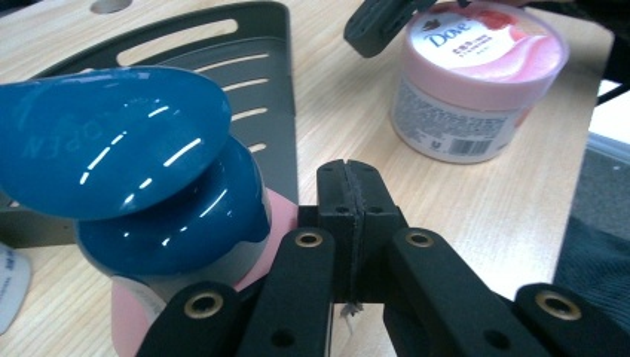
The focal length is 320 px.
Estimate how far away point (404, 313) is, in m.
0.071
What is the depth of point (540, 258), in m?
0.188
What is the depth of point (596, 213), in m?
0.898
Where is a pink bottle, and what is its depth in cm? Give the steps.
Location: (485, 54)
Endpoints: (403, 68), (541, 96)
Size in the image = √((541 - 403)² + (96 - 68)²) = 141 px
Real size ≈ 8.2 cm
Depth = focal length · real size / size in the image = 320 · 8.2 / 141 = 18.6 cm
